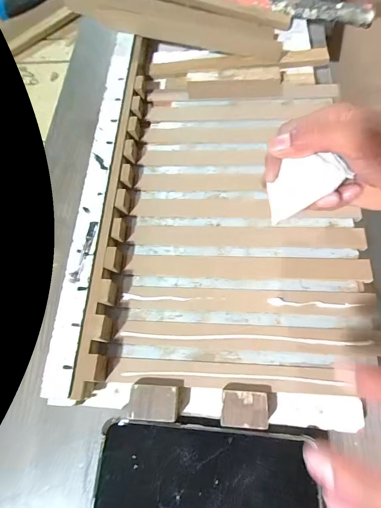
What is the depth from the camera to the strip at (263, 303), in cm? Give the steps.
Opposite edges: (122, 297), (374, 305)
Actual size parallel to the image plane ≈ 22.9 cm
Size in the image = √((374 − 122)² + (305 − 297)²) = 252 px
Focal length ≈ 300 px
Depth = focal length × actual size / size in the image = 300 × 22.9 / 252 = 27.3 cm
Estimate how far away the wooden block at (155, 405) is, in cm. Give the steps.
Opposite edges: (128, 403), (178, 403)
Actual size parallel to the image plane ≈ 4.0 cm
Size in the image = 178 − 128 = 50 px
Depth = focal length × actual size / size in the image = 300 × 4.0 / 50 = 24.0 cm
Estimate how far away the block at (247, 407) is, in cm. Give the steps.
Opposite edges: (221, 409), (268, 409)
Actual size parallel to the image plane ≈ 3.7 cm
Size in the image = 268 − 221 = 47 px
Depth = focal length × actual size / size in the image = 300 × 3.7 / 47 = 23.6 cm
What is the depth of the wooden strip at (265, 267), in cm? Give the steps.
Opposite edges: (129, 266), (372, 270)
Actual size parallel to the image plane ≈ 23.0 cm
Size in the image = √((372 − 129)² + (270 − 266)²) = 243 px
Depth = focal length × actual size / size in the image = 300 × 23.0 / 243 = 28.4 cm
